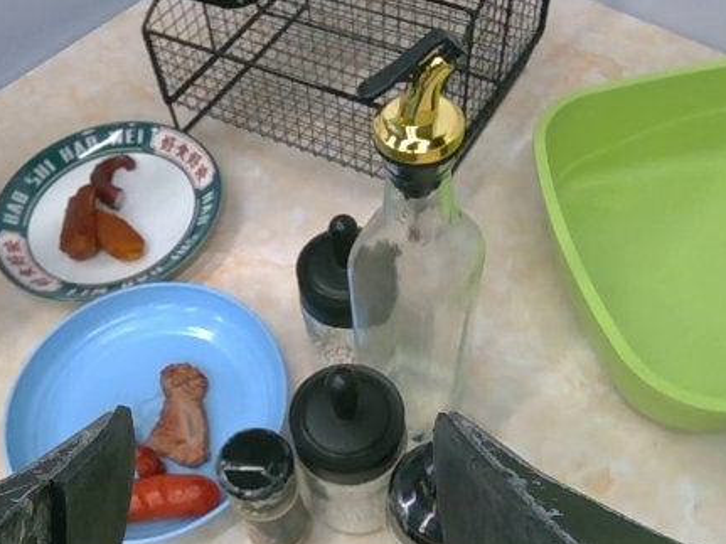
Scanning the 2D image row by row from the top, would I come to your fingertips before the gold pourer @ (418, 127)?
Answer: No.
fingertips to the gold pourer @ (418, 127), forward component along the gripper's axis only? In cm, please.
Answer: Along where the gripper points, the separation between its tips and the gold pourer @ (418, 127) is 15.4 cm.
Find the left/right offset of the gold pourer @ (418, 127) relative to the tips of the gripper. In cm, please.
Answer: Taken left-right from the claw, the gold pourer @ (418, 127) is located 4.8 cm to the right.
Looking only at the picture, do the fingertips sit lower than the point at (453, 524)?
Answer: No.
